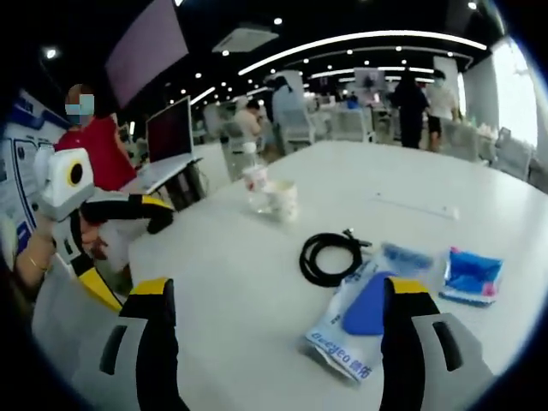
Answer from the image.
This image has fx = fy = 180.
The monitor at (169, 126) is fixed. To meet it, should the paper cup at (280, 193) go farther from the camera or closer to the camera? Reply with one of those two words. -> farther
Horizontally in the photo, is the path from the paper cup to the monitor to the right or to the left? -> left
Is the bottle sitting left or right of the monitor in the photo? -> right
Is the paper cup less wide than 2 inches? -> No
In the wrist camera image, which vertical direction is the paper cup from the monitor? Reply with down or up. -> down
